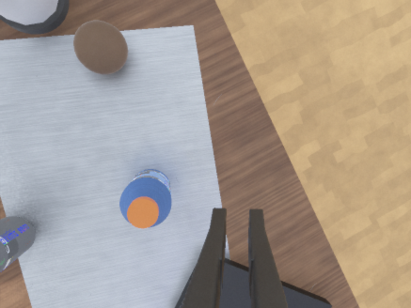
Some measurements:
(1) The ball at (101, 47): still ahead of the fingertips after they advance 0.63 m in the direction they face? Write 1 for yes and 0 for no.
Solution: 0
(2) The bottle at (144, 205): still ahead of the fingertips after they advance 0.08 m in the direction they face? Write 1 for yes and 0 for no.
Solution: 1
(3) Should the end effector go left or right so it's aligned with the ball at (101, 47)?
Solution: That's left.
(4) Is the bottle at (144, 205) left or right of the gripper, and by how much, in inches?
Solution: It's 3.7 in to the left.
